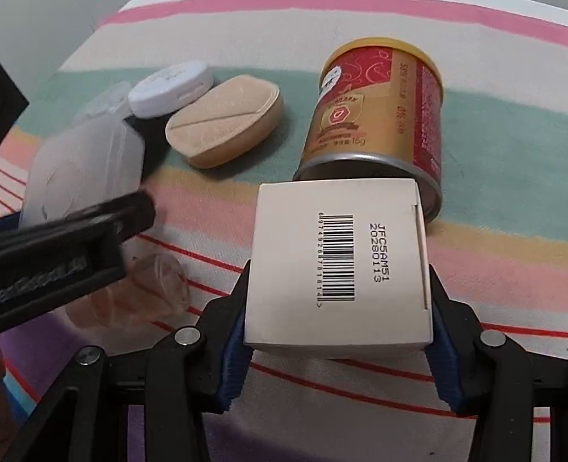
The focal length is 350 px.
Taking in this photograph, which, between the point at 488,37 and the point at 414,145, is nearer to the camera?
the point at 414,145

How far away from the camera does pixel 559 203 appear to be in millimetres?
124

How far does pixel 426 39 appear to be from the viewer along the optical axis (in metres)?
0.190

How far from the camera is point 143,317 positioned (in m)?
0.148

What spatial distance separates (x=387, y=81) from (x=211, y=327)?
97 mm

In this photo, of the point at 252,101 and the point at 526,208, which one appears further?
the point at 252,101

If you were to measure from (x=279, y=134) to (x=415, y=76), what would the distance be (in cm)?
8.5

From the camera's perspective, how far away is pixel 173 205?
0.572 feet

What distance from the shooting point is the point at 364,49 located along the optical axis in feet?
0.387

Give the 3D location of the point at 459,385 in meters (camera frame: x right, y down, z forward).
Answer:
(0.036, 0.036, 0.064)

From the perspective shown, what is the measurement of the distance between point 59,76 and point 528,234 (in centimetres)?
42.5

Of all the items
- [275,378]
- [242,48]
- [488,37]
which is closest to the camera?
[275,378]

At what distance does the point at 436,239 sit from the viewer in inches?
5.30

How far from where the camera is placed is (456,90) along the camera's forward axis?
0.543 feet

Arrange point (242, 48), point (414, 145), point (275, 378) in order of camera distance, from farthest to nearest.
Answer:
point (242, 48), point (275, 378), point (414, 145)

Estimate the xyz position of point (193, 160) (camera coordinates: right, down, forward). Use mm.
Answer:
(-44, -32, 159)

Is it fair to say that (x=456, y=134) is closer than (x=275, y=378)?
No

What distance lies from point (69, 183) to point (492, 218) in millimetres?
203

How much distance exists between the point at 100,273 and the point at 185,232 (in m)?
0.070

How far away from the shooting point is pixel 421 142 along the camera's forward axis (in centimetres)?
10.2

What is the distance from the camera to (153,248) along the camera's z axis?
0.544ft

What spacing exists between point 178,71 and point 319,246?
0.515ft

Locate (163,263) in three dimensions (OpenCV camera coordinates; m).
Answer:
(-0.051, 0.015, 0.140)
